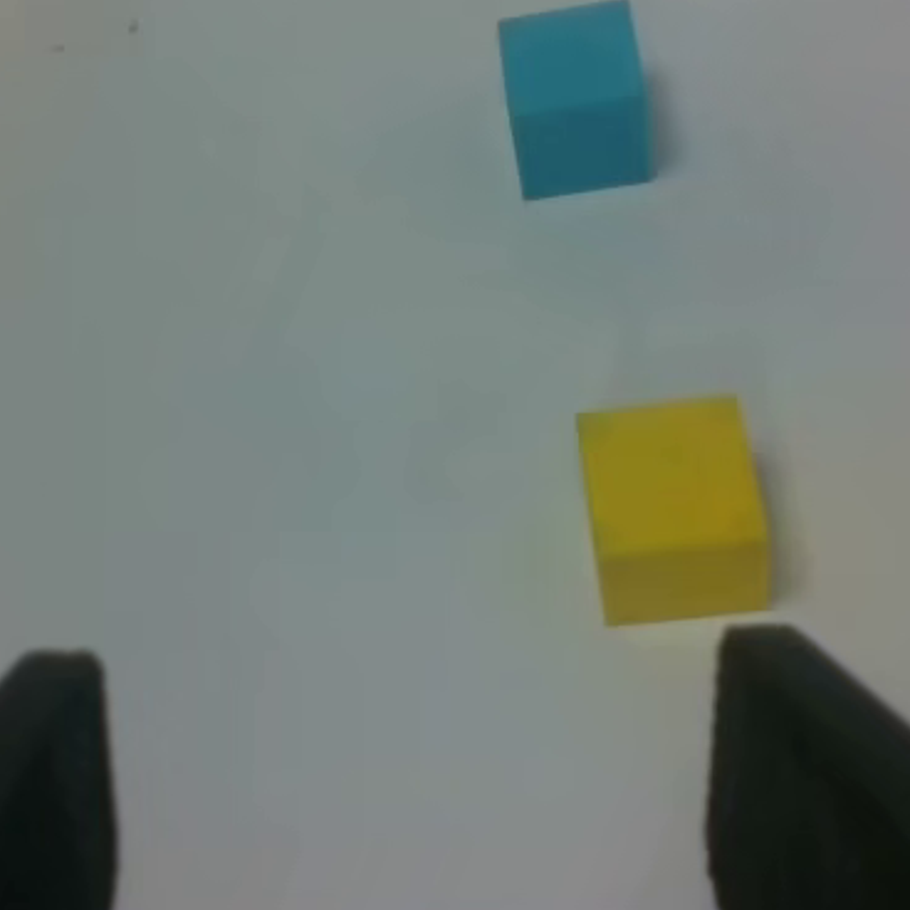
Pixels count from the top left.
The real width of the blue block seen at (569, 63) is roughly 4cm.
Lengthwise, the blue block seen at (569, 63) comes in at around 5cm.
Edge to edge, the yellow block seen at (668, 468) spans 4cm.
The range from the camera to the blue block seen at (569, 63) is 44cm.
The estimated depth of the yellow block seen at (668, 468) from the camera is 36cm.
